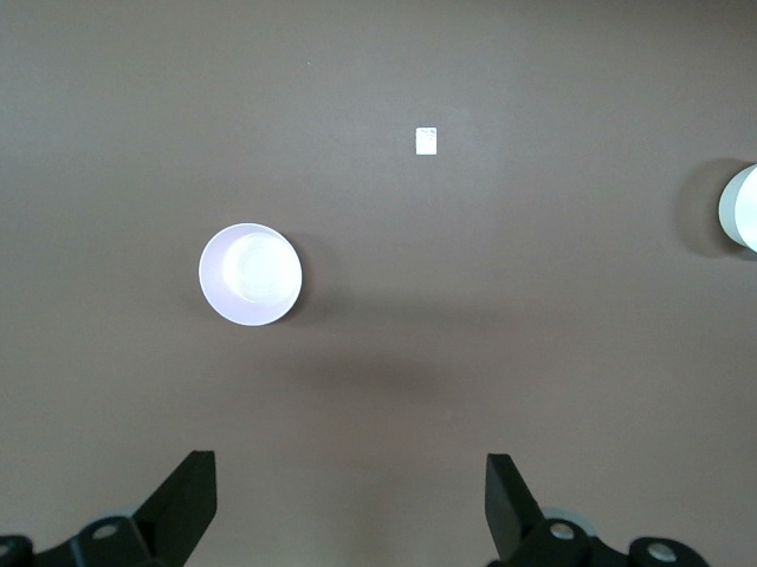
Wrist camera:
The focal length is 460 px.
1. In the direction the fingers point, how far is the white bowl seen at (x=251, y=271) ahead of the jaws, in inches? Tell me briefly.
16.2 in along the approach axis.
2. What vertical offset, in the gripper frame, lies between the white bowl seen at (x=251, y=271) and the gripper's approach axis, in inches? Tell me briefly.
1.9 in up.
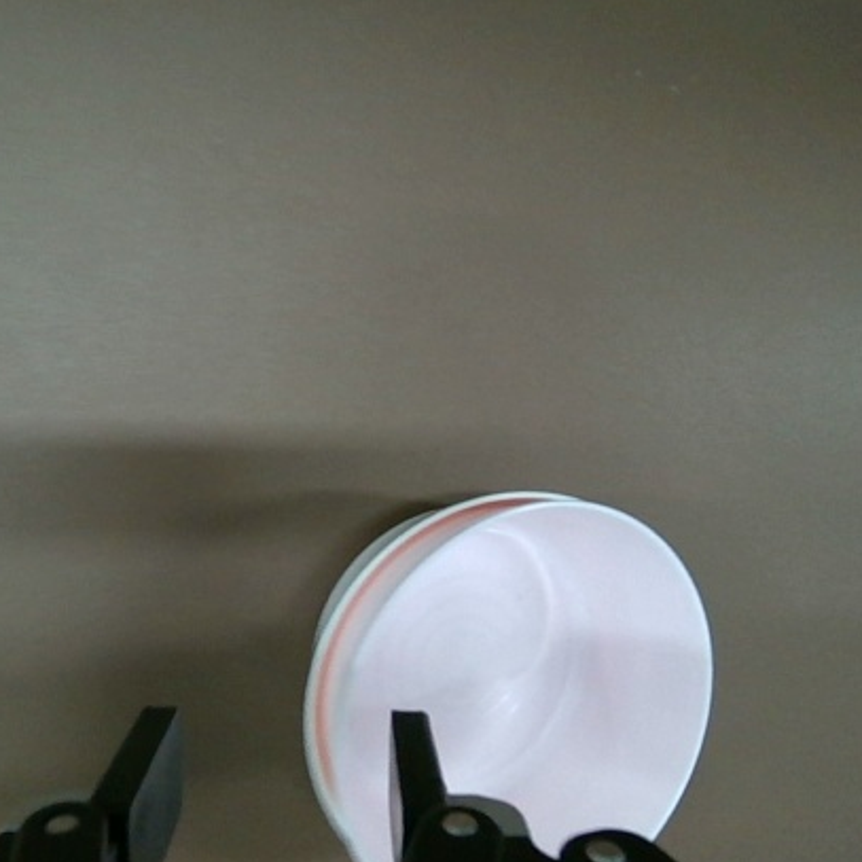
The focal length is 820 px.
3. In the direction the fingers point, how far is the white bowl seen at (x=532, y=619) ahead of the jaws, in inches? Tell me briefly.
4.2 in along the approach axis.
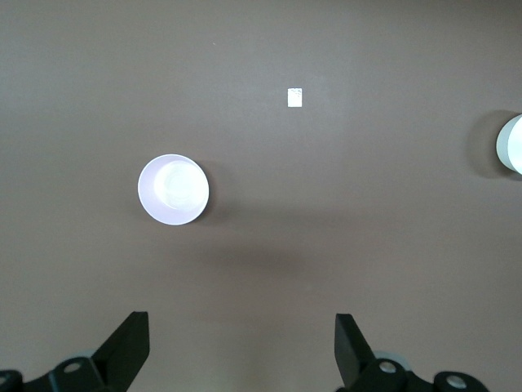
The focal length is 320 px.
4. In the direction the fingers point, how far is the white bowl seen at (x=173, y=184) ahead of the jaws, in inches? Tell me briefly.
16.1 in along the approach axis.
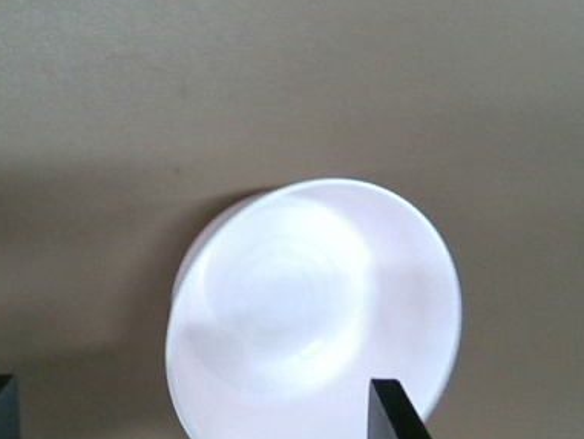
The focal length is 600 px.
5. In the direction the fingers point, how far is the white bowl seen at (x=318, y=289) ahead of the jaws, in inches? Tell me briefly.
4.0 in along the approach axis.
